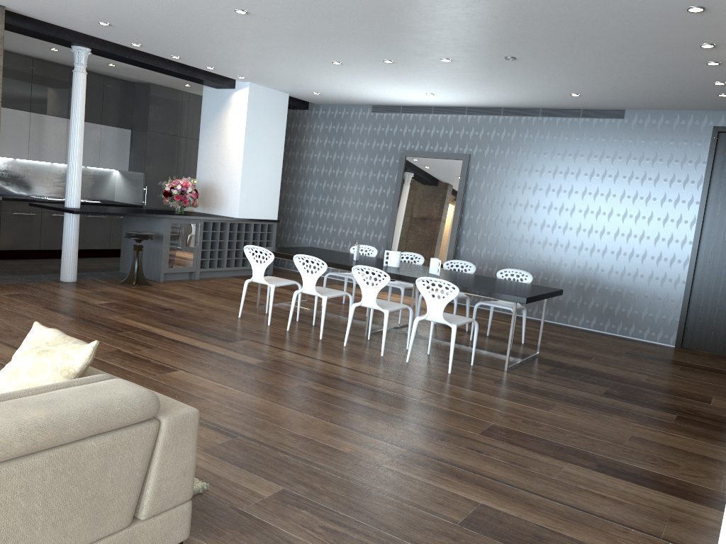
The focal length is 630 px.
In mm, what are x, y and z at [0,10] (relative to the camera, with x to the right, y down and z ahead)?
(-3693, -2668, 6403)

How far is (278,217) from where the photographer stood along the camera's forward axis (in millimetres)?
11624

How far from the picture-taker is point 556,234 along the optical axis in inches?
349

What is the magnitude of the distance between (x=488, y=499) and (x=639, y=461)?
135 cm

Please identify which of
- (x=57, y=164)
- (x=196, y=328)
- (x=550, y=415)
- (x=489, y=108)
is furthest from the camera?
(x=57, y=164)

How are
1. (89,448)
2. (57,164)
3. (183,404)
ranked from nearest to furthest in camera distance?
(89,448)
(183,404)
(57,164)

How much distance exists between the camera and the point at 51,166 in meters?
10.3

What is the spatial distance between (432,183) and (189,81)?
13.9 ft

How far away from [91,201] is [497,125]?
21.5ft

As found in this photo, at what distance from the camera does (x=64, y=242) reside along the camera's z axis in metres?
7.89

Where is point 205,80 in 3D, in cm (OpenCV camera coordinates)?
(-228, -278, 913)

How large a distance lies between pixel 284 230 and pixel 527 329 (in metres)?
5.15

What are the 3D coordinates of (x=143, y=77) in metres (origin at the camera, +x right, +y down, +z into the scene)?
(-3.56, -3.16, 10.20)

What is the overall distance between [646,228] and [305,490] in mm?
6690

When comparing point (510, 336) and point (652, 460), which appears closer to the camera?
point (652, 460)

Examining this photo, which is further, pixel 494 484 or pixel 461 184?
pixel 461 184

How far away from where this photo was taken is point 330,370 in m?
5.27

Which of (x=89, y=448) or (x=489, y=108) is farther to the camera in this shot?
(x=489, y=108)

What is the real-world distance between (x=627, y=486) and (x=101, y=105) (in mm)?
9827

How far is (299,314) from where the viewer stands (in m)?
7.50

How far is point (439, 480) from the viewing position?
340 centimetres

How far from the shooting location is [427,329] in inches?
293

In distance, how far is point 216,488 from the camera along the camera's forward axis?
3.04 metres
